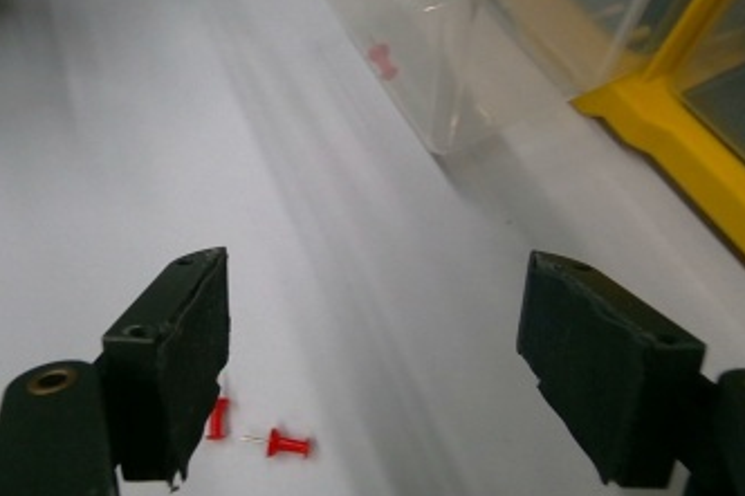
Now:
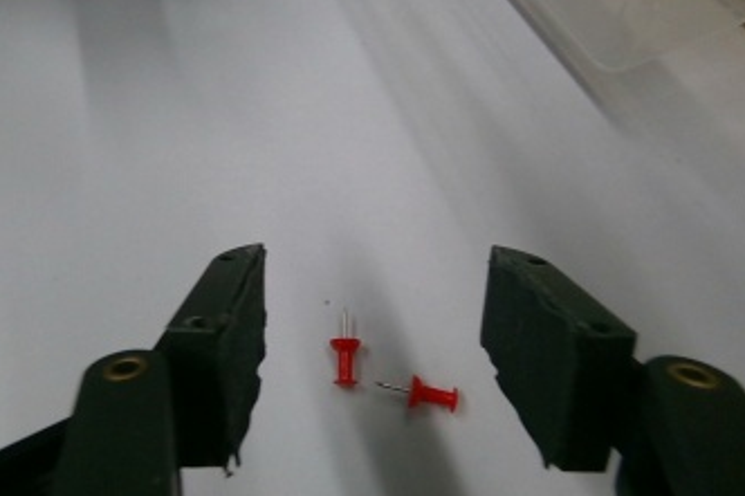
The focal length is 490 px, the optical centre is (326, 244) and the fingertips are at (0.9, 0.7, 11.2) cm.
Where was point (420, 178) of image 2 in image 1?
[290, 244]
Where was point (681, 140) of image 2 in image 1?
[512, 204]
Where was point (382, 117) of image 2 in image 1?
[261, 188]
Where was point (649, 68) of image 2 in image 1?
[490, 139]
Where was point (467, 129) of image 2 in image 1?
[334, 197]
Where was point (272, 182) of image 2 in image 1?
[161, 253]
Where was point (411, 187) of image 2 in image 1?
[282, 253]
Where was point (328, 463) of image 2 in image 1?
out of view
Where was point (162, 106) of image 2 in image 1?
[64, 176]
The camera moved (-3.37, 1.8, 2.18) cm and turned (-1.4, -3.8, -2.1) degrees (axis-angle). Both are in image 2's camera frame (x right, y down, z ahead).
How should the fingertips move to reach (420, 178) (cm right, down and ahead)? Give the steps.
Same point in image 1: (290, 244)
Lens distortion: small
With the camera's turn undone = (290, 244) rotated by (1.4, 3.8, 2.1) degrees = (323, 231)
Disparity in x = 323 − 420 = -97 px
Pixels from centre = 323 − 326 = -3 px
Depth = (focal length × move right − pixels from centre × move ahead) / disparity = (490 × (-3.37) − (-3) × 2.18) / (-97) = (-1651.3 − (-6.54)) / (-97) = -1644.76 / (-97) = 17.0 cm
Right of the camera = (x − centre x) × depth / focal length = (420 − 326) × 17.0 / 490 = 3.3 cm
Down from the camera = (y − centre y) × depth / focal length = (178 − 244) × 17.0 / 490 = -2.3 cm
From the fingertips = (right, down, depth) − fingertips = (3.3, -2.3, 17.0) − (0.9, 0.7, 11.2) = (2.4, -3.0, 5.8) cm
Would the fingertips close on that exact spot? no
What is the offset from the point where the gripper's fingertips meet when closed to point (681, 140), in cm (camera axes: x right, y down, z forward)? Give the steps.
Same point in image 1: (512, 204)
Lens distortion: small
With the camera's turn undone = (512, 204) rotated by (1.4, 3.8, 2.1) degrees = (552, 198)
Disparity in x = 552 − 681 = -129 px
Pixels from centre = 552 − 326 = 226 px
Depth = (focal length × move right − pixels from centre × move ahead) / disparity = (490 × (-3.37) − 226 × 2.18) / (-129) = (-1651.3 − 492.68) / (-129) = -2143.98 / (-129) = 16.6 cm
Right of the camera = (x − centre x) × depth / focal length = (681 − 326) × 16.6 / 490 = 12.0 cm
Down from the camera = (y − centre y) × depth / focal length = (140 − 244) × 16.6 / 490 = -3.5 cm
From the fingertips = (right, down, depth) − fingertips = (12.0, -3.5, 16.6) − (0.9, 0.7, 11.2) = (11.1, -4.2, 5.4) cm
Would the fingertips close on that exact spot? no
